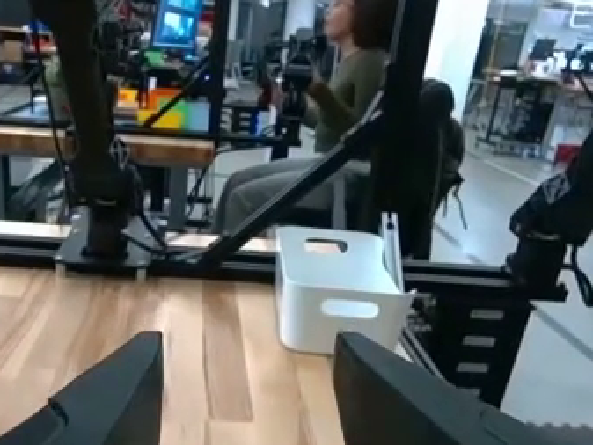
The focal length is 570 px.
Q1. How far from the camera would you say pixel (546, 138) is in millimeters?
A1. Around 5350 mm.

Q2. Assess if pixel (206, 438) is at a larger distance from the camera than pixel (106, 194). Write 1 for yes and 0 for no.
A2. 0

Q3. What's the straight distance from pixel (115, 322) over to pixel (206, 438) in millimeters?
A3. Best guess: 217 mm.

